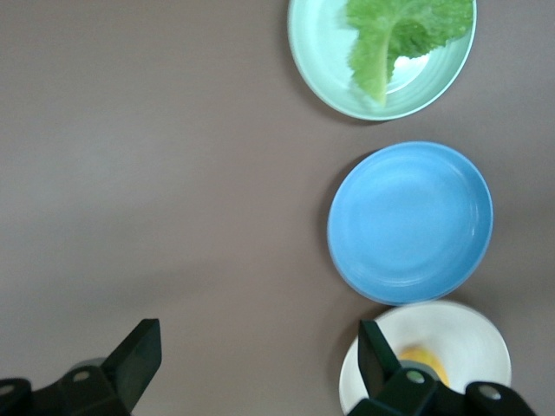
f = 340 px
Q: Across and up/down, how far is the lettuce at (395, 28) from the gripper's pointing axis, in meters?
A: 0.135 meters right / 0.243 meters up
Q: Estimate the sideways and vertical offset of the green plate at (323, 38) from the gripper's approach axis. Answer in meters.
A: 0.057 meters right / 0.234 meters up
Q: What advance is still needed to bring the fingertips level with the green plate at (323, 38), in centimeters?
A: 22.5 centimeters
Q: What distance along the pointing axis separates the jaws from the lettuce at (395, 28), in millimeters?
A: 219 millimeters
